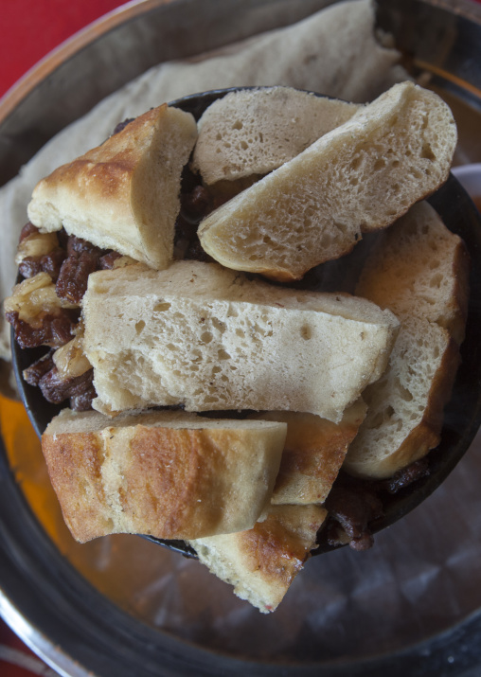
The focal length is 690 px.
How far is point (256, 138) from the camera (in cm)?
25.9
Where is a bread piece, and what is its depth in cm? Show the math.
Location: (228, 341)
Endpoints: (86, 329), (387, 355)
Span in pixels = √((387 - 86)² + (355 - 329)²) = 302 px
True span ≈ 10.5 cm
Depth = focal length · true span / span in pixels = 690 · 10.5 / 302 = 24.0 cm
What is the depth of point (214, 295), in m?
0.23
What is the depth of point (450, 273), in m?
0.26
